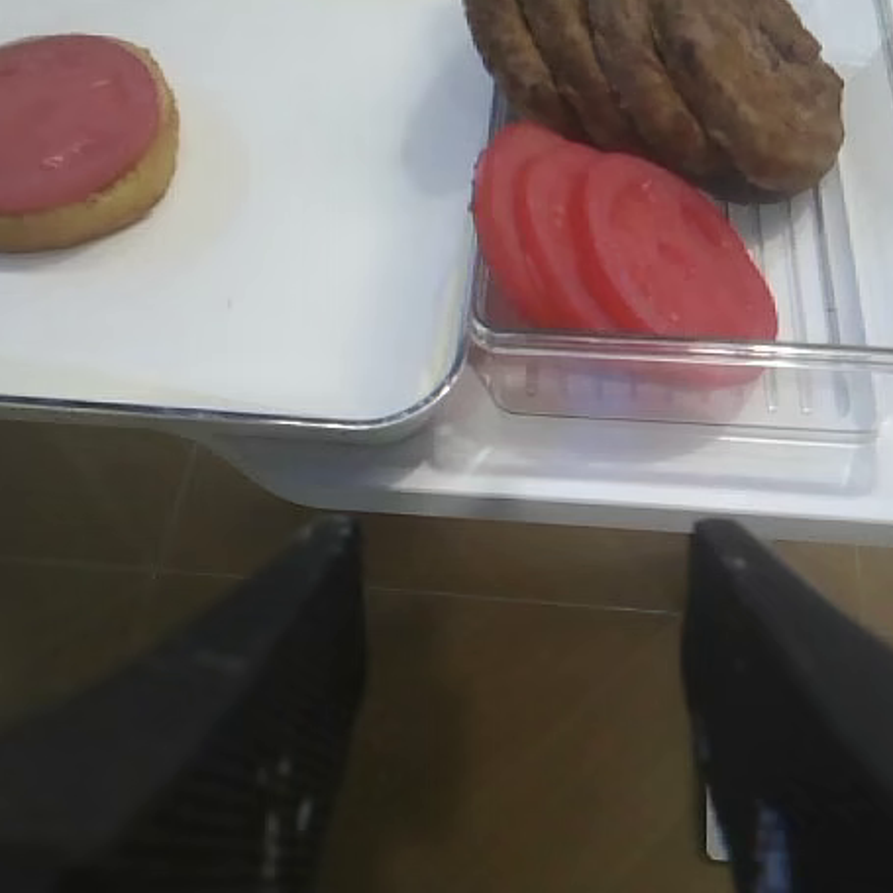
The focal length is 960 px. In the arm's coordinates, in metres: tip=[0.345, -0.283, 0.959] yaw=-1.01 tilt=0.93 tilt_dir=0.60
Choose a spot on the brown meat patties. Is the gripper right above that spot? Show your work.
Brown meat patties: pixel (683, 52)
Going straight down, the gripper lands at: (552, 782)
Error right in the image ≈ 0.044 m
Error up in the image ≈ 0.206 m
Image right, in the arm's axes = (cos(yaw), sin(yaw)) = (cos(-1.01), sin(-1.01)) = (0.532, -0.847)
Image up, in the arm's axes = (-sin(yaw), cos(yaw)) = (0.847, 0.532)
Move = error right * image right + error up * image up = 0.044 * (0.532, -0.847) + 0.206 * (0.847, 0.532) = (0.198, 0.072) m
New position = tip + move = (0.345, -0.283) + (0.198, 0.072) = (0.543, -0.211) m
Length of the move = sqrt(0.198^2 + 0.072^2) = 0.211 m
Lined up (within 0.02 m)? 0.211 >= 0.02, so no
